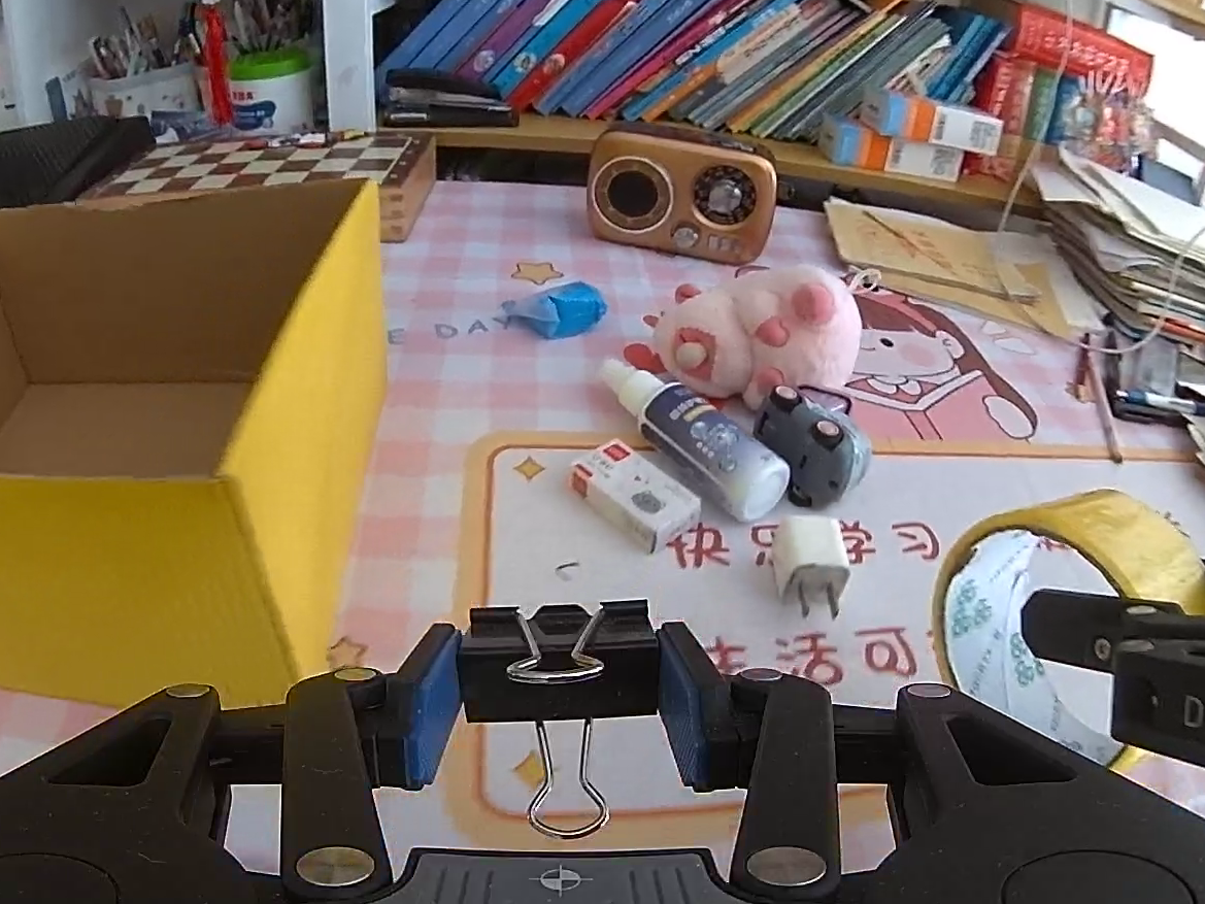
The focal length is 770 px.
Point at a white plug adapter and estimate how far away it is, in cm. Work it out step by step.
Position in the image: (810, 568)
Edges: (810, 515), (810, 609)
Size in pixels = 609 - 515 = 94 px
Real size ≈ 3.9 cm
Distance from the camera = focal length * real size / size in pixels = 770 * 3.9 / 94 = 31.9 cm
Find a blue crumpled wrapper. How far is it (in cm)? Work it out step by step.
Position in the image: (558, 308)
Edges: (524, 323), (603, 298)
Size in pixels = sqrt((603 - 524)^2 + (323 - 298)^2) = 83 px
Real size ≈ 5.1 cm
Distance from the camera = focal length * real size / size in pixels = 770 * 5.1 / 83 = 47.3 cm
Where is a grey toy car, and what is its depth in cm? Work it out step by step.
Position in the image: (815, 444)
Edges: (784, 387), (843, 496)
Size in pixels = sqrt((843 - 784)^2 + (496 - 387)^2) = 124 px
Real size ≈ 5.8 cm
Distance from the camera = focal length * real size / size in pixels = 770 * 5.8 / 124 = 36.0 cm
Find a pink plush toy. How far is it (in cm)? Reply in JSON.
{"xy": [759, 326], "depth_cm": 38.2}
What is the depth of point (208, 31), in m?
0.58
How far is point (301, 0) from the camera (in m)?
0.76
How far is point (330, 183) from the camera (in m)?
0.33
